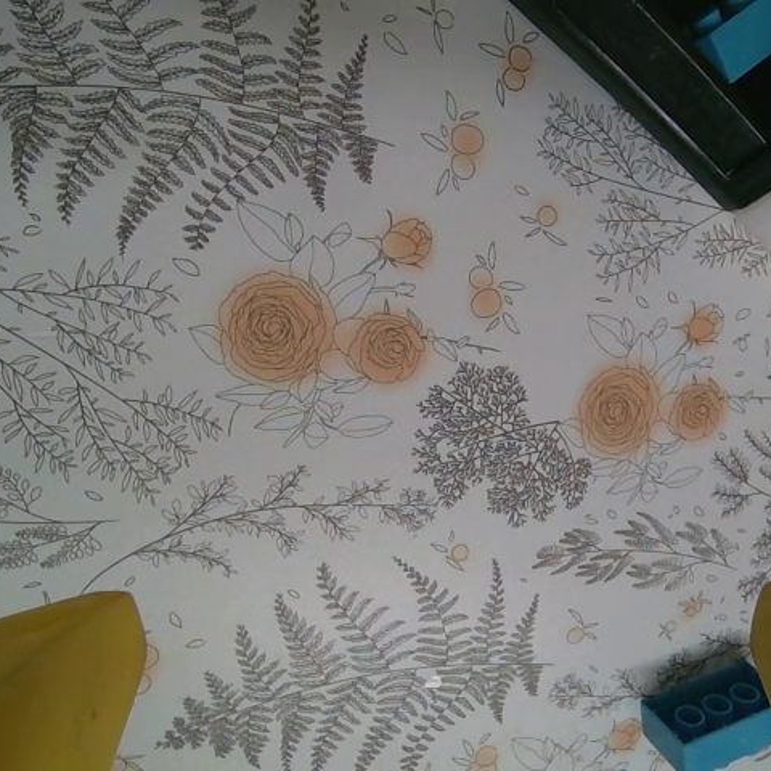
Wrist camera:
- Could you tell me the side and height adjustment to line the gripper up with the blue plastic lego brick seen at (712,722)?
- Right: 12.5 centimetres, down: 19.1 centimetres.
